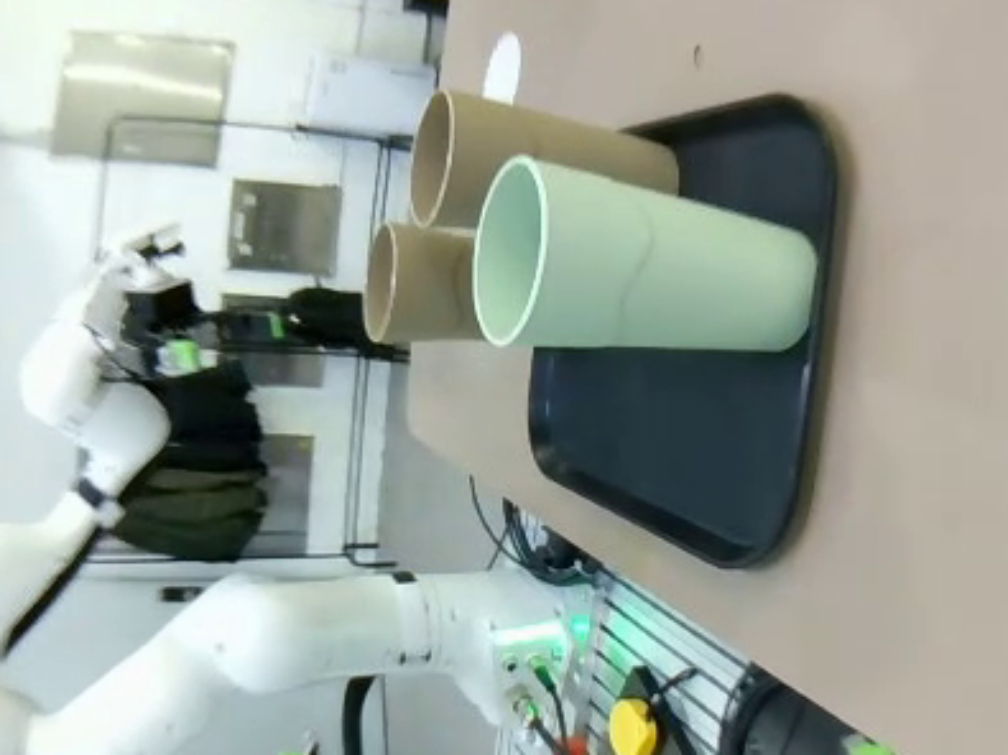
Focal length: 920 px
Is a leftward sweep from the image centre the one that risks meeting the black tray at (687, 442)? No.
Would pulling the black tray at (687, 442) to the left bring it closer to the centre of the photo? Yes.
